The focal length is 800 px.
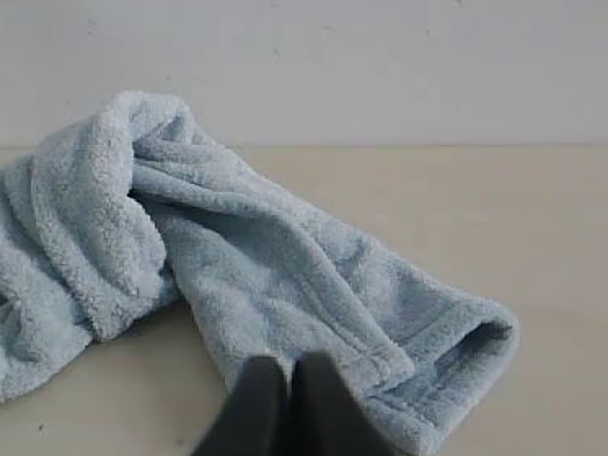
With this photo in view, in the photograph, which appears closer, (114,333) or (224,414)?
(224,414)

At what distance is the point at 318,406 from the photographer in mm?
100

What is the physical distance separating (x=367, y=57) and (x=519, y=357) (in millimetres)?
300

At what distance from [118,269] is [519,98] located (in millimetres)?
372

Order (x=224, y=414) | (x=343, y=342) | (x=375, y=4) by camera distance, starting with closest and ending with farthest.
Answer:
(x=224, y=414)
(x=343, y=342)
(x=375, y=4)

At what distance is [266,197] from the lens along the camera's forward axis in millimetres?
464

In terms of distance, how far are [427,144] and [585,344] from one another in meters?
0.282

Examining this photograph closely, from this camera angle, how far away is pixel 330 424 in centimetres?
9.5

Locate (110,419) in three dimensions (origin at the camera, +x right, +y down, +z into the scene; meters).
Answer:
(-0.098, 0.096, 0.409)

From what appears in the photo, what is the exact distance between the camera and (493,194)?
595 mm

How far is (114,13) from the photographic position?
64.2 cm

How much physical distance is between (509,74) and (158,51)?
28.4cm

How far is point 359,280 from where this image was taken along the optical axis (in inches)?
18.61

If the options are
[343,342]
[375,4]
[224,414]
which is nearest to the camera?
[224,414]

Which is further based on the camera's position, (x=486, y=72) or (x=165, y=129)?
(x=486, y=72)

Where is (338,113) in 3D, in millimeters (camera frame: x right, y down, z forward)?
(29, -97, 671)

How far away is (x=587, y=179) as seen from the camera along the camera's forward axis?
60.4 cm

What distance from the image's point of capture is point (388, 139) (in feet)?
2.230

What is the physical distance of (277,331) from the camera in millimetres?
434

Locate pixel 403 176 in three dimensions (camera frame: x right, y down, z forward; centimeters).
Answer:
(7.8, -4.1, 63.1)

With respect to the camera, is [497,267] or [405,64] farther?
[405,64]

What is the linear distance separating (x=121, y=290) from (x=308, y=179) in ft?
0.787

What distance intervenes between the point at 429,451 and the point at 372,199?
262mm
